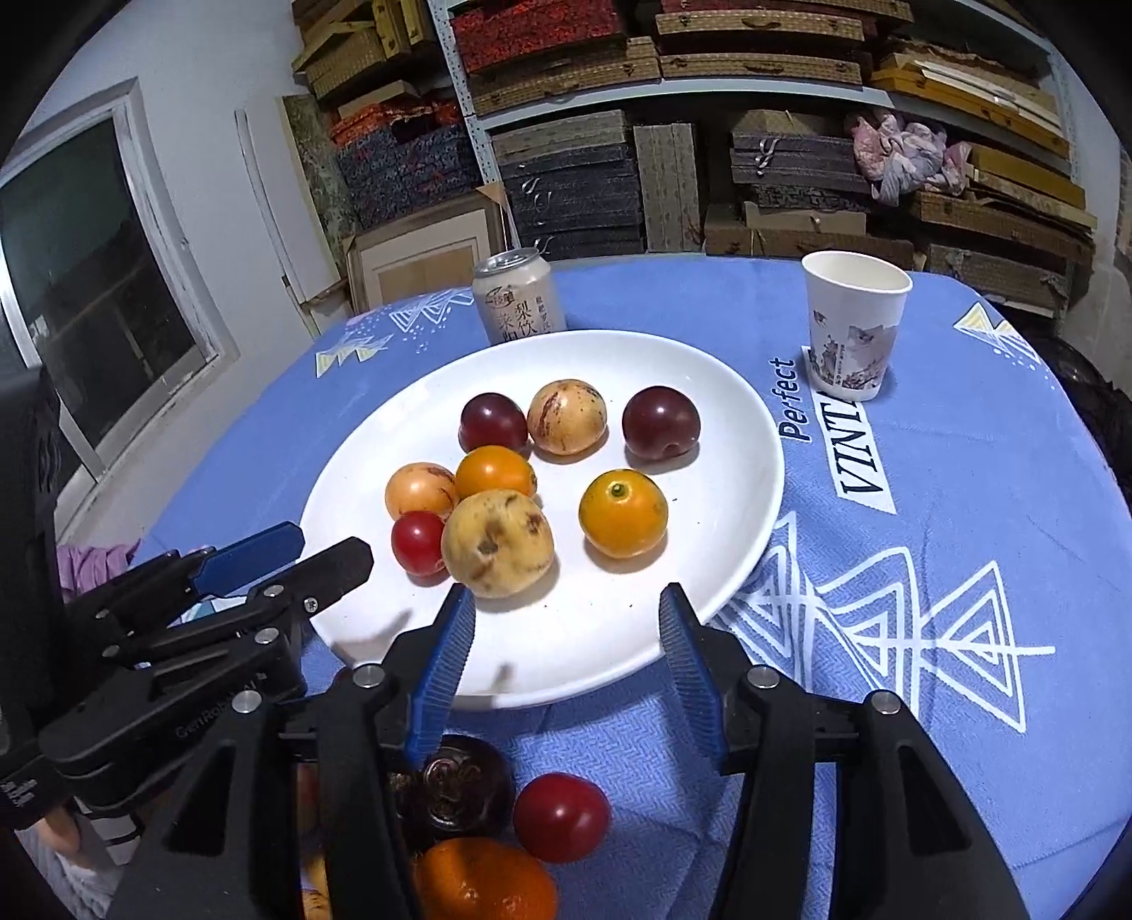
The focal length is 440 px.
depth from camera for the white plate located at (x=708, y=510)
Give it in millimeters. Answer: Close to 195 millimeters.
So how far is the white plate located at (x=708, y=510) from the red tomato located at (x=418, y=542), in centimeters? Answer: It comes to 13.4 centimeters.
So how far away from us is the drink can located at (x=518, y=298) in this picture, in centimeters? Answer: 29.8 centimeters, roughly.
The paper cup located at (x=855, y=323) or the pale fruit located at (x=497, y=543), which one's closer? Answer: The pale fruit, by the look of it.
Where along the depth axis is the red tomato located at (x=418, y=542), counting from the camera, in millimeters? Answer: It's 190 millimeters away.
